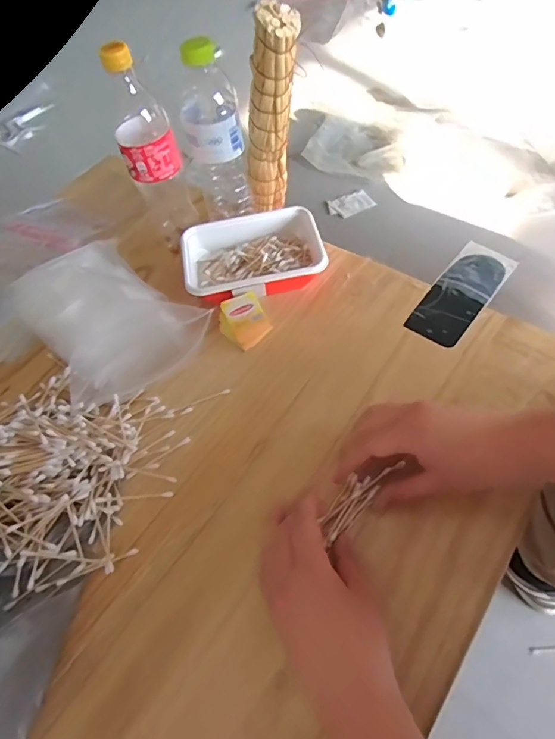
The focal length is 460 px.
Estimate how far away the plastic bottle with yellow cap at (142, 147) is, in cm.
53.1
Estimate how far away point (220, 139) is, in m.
0.514
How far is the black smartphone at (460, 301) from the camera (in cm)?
55.0
